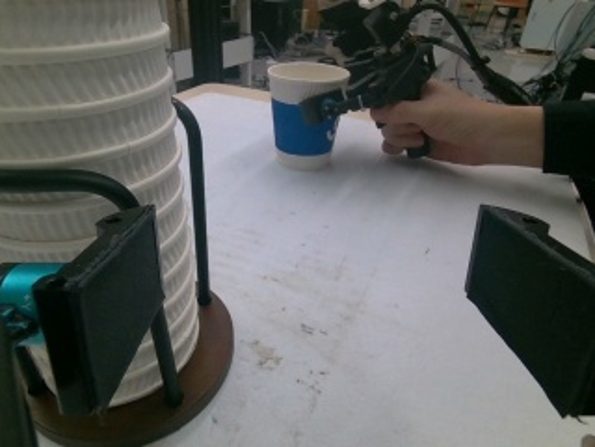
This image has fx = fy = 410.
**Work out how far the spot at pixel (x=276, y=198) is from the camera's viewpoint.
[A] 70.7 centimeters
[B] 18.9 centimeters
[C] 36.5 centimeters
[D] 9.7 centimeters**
C

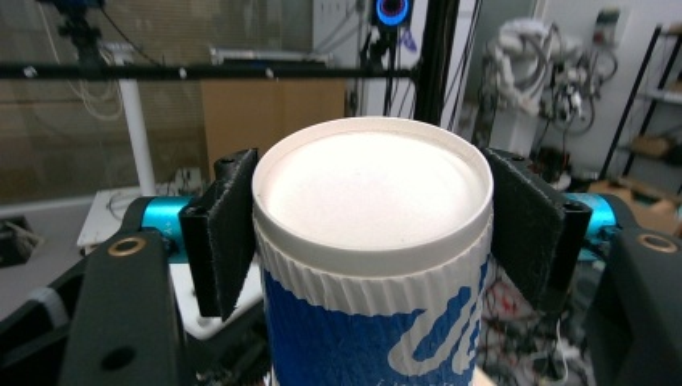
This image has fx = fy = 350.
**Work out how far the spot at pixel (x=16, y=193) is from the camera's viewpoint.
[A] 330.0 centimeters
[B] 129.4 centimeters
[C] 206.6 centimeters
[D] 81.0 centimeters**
C

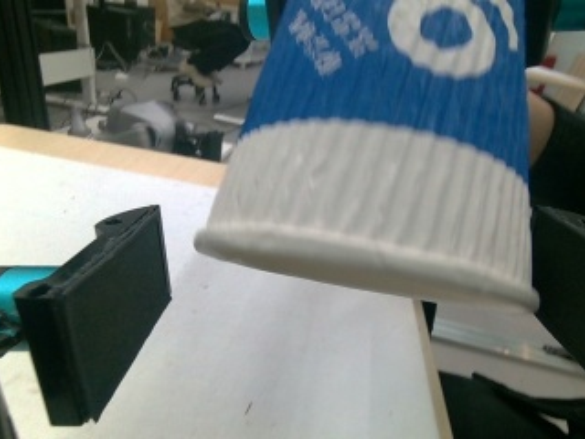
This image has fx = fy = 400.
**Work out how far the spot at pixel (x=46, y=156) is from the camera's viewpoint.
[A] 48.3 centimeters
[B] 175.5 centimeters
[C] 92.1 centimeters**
A

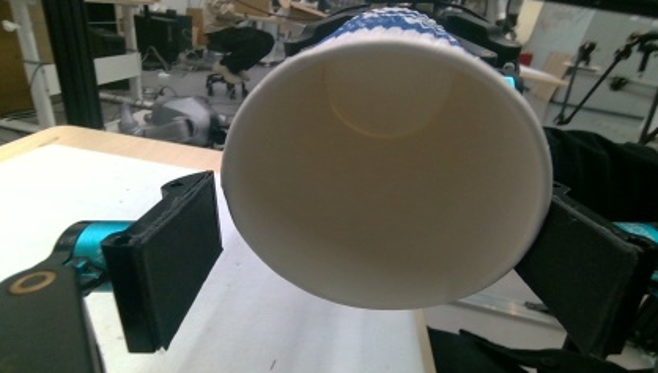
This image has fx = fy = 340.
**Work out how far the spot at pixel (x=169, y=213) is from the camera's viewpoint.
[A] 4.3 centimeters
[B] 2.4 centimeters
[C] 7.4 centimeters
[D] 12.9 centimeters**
C

